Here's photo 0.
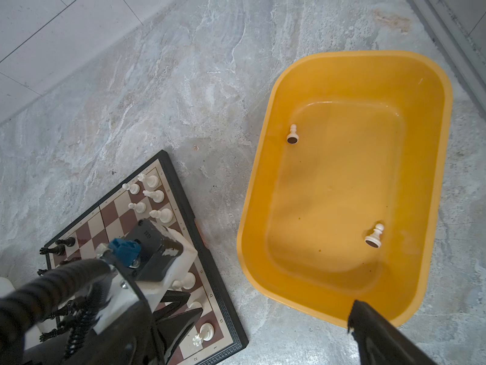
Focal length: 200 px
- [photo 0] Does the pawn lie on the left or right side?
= left
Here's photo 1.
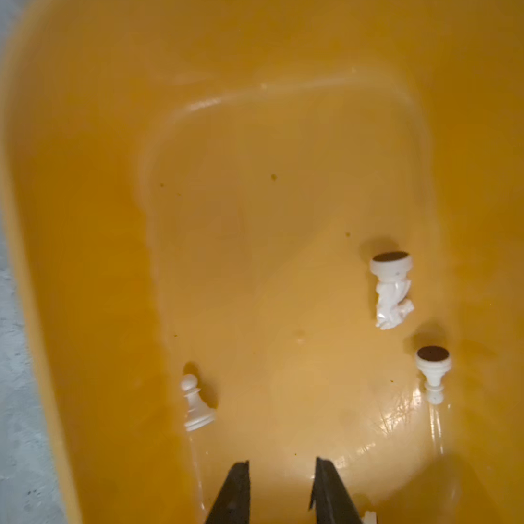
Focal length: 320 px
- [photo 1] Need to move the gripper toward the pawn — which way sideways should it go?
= right
